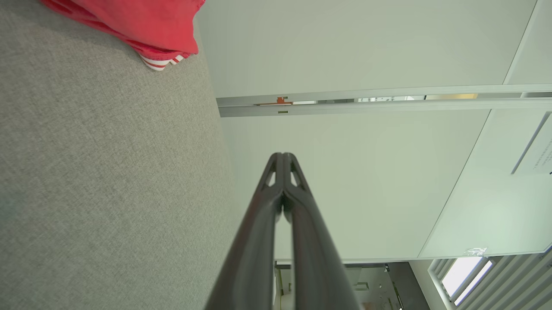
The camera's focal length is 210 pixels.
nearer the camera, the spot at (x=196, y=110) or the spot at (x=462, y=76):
spot at (x=196, y=110)
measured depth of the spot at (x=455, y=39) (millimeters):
592
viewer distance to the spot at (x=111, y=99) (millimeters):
169
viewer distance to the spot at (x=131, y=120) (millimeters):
189
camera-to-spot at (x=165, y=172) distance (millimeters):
234
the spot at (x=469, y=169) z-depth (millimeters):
817
